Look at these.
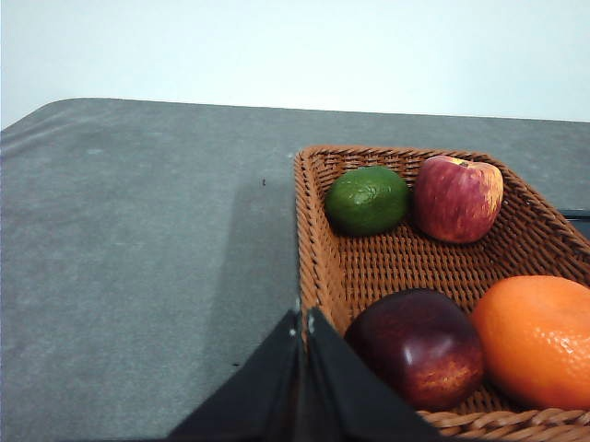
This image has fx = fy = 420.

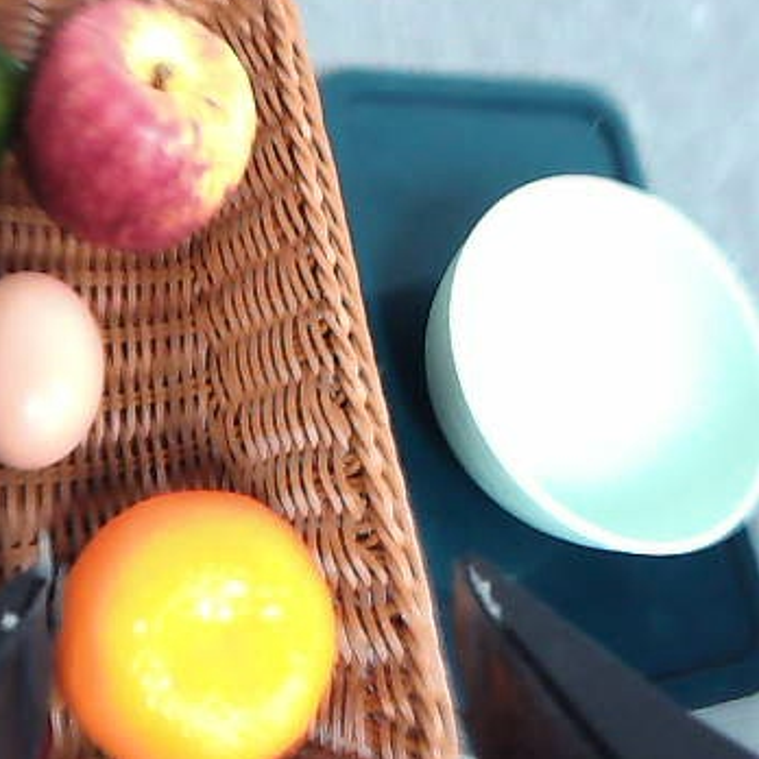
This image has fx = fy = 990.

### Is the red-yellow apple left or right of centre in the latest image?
left

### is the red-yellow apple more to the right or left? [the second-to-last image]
right

